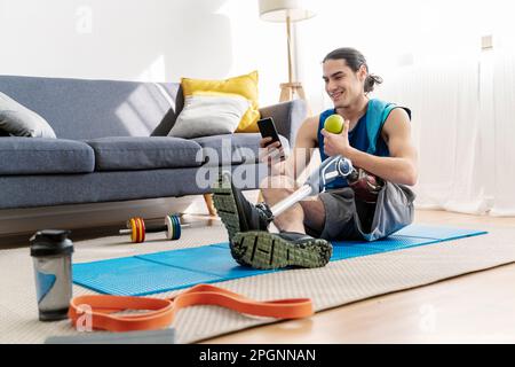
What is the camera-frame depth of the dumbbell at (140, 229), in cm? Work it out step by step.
Edge pixels: (119, 231), (181, 227)
True size across the line of sight ≈ 27.0 cm
Size in the image = sqrt((181 - 119)^2 + (231 - 227)^2) = 62 px
Focal length ≈ 540 px
Depth = focal length * true size / size in the image = 540 * 27.0 / 62 = 235.2 cm
